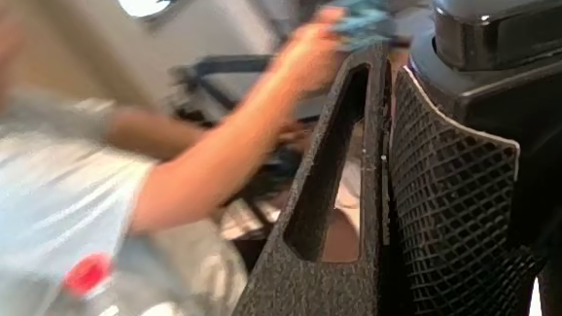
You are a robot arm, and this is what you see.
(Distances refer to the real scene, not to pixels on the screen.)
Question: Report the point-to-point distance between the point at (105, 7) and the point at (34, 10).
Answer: 48 centimeters

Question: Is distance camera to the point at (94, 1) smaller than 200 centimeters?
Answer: no

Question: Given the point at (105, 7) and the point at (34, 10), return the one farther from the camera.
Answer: the point at (105, 7)

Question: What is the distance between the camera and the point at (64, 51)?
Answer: 298 centimeters

